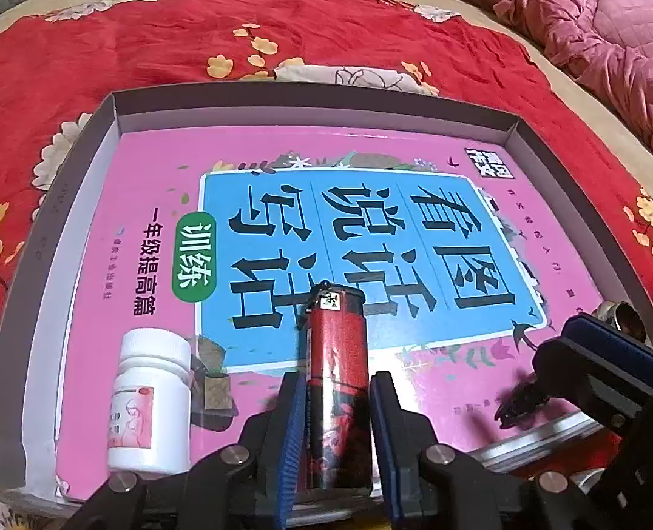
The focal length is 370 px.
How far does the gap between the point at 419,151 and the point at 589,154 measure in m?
0.248

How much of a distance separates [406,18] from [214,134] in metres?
0.395

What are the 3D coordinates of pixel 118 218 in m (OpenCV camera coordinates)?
(-0.105, -0.025, 0.167)

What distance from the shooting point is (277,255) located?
0.548ft

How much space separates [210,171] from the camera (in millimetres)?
196

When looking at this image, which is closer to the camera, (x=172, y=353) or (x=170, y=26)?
(x=172, y=353)

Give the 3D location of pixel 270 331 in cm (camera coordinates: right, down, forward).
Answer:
(-2.2, 2.6, 14.4)

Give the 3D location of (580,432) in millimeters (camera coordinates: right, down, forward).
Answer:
(95, 62, 105)

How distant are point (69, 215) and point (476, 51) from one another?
48.8 centimetres

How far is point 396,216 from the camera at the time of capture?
195mm

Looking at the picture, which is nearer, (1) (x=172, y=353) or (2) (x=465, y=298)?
(1) (x=172, y=353)

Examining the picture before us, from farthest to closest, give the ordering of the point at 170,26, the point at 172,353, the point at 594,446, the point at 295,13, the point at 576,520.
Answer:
the point at 295,13 → the point at 170,26 → the point at 594,446 → the point at 172,353 → the point at 576,520

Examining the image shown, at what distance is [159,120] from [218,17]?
197mm

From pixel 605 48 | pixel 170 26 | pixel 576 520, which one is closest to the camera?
pixel 576 520

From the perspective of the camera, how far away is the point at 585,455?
0.131m

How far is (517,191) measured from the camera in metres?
0.235

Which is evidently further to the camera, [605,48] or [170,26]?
[605,48]

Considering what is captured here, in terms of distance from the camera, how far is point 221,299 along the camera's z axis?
0.149 metres

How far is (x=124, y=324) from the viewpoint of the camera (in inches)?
5.29

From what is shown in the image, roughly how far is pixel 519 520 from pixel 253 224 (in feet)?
0.525

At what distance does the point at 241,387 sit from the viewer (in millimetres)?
128

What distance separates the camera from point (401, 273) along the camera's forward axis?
0.172m

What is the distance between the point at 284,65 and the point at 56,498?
0.328 m
